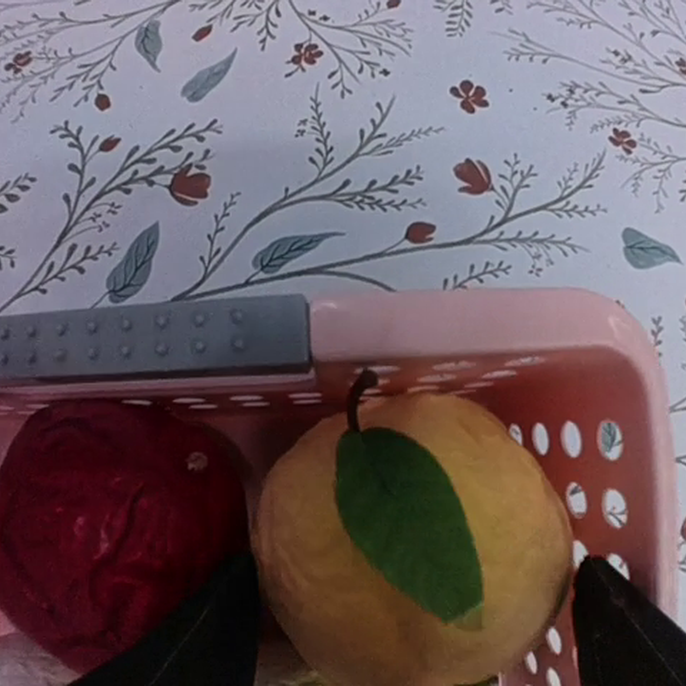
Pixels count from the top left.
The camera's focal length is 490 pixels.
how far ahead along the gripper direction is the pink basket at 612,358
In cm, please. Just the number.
1.4
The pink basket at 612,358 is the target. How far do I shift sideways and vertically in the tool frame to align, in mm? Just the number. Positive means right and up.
[+37, +46]
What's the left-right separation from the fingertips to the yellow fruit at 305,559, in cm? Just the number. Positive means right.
-2.0
